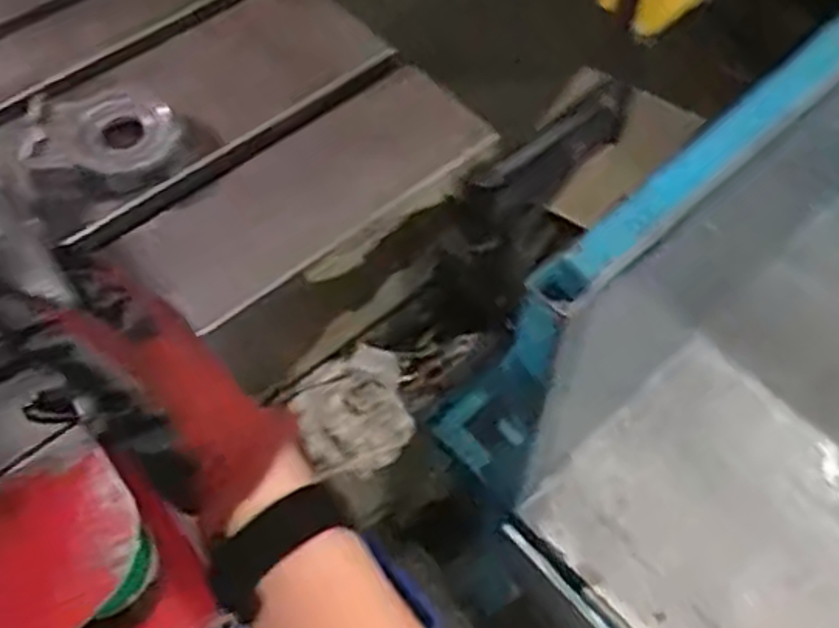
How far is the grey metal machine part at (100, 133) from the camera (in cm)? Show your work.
Edges: (22, 139), (182, 128)
Physical size ≈ 13.6 cm
Size in the image = √((182 - 22)² + (139 - 128)²) = 160 px
Focal length ≈ 910 px
Distance from the camera = focal length × physical size / size in the image = 910 × 13.6 / 160 = 77.3 cm
